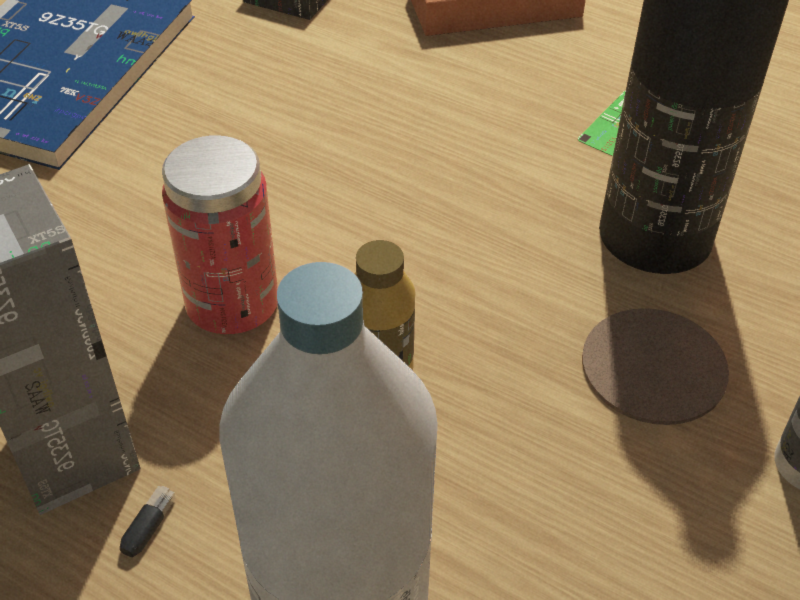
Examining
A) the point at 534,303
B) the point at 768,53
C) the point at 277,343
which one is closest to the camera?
the point at 277,343

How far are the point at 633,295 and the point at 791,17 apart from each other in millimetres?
416

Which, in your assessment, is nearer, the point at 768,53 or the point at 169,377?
the point at 768,53

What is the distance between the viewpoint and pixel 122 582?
649 mm

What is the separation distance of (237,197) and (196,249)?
0.163 feet

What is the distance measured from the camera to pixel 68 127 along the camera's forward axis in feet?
2.958

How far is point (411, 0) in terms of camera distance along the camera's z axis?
3.488ft

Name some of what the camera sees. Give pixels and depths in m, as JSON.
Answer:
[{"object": "coaster", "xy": [655, 366], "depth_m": 0.757}, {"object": "plug", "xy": [146, 522], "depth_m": 0.663}]

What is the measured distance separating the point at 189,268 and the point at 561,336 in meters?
0.264

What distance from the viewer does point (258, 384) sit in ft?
1.353

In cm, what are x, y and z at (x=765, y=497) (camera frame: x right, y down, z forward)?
(23.1, 12.5, 69.1)

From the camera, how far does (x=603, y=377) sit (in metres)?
0.750

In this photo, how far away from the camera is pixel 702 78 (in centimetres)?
69.1

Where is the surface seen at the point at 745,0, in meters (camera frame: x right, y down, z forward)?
(0.205, -0.177, 0.649)

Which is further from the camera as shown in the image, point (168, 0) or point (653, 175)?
point (168, 0)

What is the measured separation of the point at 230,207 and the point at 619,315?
0.954ft

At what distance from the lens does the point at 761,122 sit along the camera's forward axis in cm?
94.4

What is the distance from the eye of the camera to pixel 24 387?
599 mm
